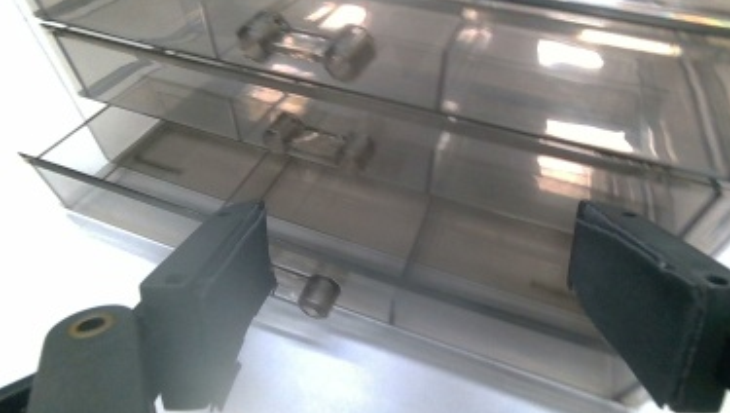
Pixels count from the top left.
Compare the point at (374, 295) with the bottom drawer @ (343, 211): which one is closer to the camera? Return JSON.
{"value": "point at (374, 295)"}
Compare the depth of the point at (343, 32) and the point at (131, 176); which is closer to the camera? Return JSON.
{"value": "point at (343, 32)"}
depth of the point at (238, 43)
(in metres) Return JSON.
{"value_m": 0.111}
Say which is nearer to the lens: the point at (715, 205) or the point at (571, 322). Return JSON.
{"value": "point at (715, 205)"}
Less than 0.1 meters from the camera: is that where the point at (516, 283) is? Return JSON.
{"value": false}
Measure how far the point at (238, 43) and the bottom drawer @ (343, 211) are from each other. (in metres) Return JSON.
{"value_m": 0.086}
